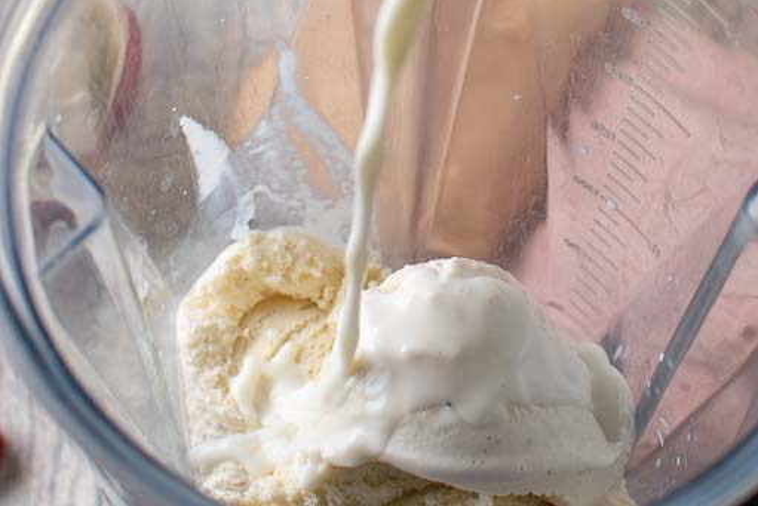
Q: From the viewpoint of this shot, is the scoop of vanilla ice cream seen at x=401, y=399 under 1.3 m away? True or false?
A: true
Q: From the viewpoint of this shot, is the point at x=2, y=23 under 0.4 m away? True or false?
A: false
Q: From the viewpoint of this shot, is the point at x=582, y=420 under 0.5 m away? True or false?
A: false
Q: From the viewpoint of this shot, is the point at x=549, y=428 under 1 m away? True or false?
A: true
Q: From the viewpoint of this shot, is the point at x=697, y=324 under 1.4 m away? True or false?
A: true
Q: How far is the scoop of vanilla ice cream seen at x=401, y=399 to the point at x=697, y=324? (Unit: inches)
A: 3.3
